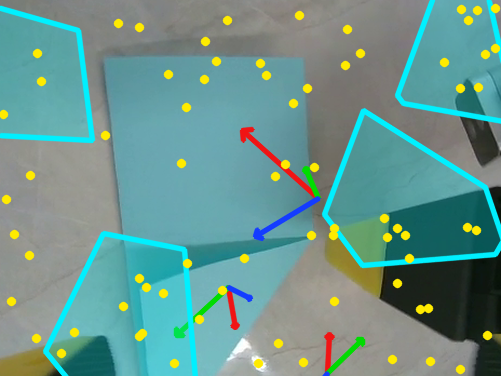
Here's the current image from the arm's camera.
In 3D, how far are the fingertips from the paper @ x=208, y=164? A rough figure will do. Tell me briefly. Around 6 inches to the paper @ x=208, y=164.
